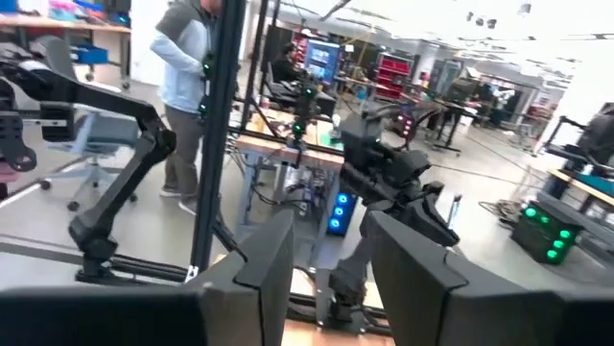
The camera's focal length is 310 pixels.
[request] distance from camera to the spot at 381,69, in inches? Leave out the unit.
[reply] 215.8
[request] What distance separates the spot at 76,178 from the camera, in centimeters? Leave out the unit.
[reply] 257.7
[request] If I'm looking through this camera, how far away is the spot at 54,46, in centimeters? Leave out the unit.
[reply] 201.6
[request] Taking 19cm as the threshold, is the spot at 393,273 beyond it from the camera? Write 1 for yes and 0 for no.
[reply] 0
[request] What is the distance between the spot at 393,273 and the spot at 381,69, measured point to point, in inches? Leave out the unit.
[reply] 229.9
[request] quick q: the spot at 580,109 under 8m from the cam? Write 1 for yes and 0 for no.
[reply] 1
